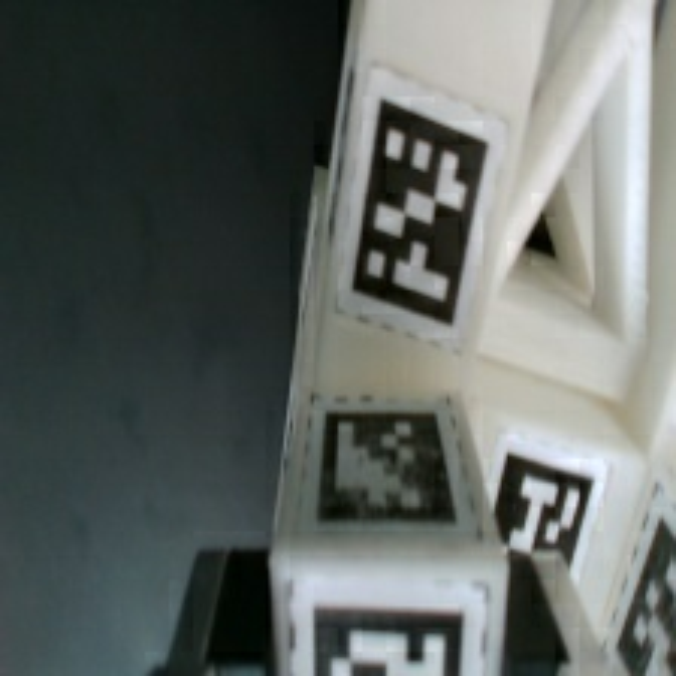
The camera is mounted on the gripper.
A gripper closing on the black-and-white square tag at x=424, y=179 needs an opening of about 2.7 cm.
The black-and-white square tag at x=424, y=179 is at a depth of 9.8 cm.
